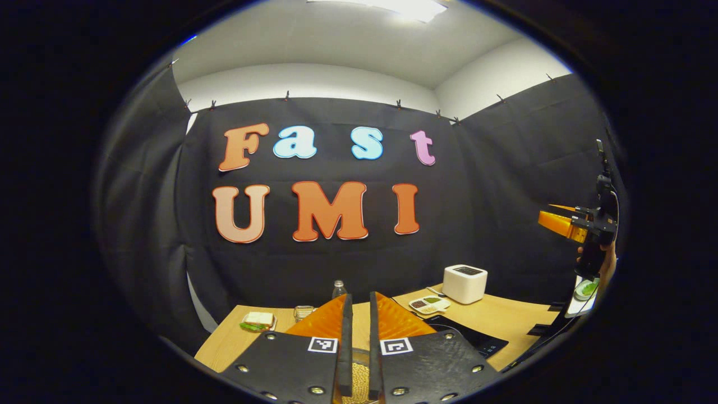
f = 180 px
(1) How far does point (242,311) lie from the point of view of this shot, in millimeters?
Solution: It's about 535 millimeters away.
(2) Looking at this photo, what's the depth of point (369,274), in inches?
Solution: Roughly 32.7 inches.
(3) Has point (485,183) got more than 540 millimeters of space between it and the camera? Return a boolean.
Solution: true
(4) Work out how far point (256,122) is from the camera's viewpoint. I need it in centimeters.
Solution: Depth: 77.8 centimeters.
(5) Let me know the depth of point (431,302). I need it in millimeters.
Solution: Somewhere near 643 millimeters.
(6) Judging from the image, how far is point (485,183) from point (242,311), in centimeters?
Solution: Approximately 150.2 centimeters.
